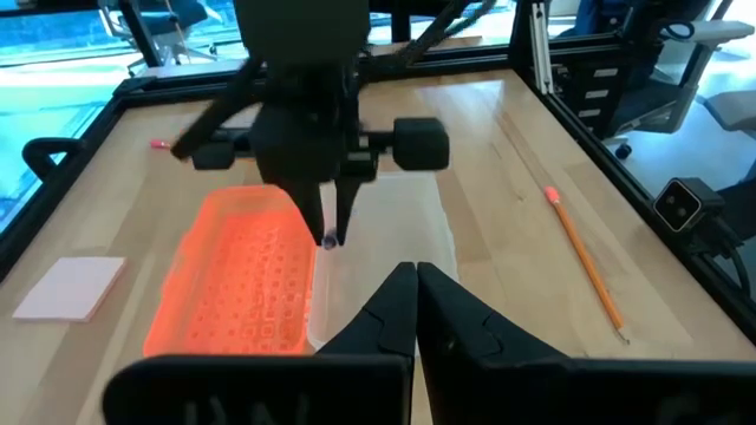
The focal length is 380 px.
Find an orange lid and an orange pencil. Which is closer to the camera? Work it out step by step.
Orange lid: at (238, 287), depth: about 38.8 cm
Orange pencil: at (552, 195), depth: about 46.4 cm
Depths: 38.8 < 46.4
Closer: orange lid
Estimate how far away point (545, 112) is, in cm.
61.0
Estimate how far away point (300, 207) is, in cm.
30.4
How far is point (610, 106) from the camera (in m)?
0.82
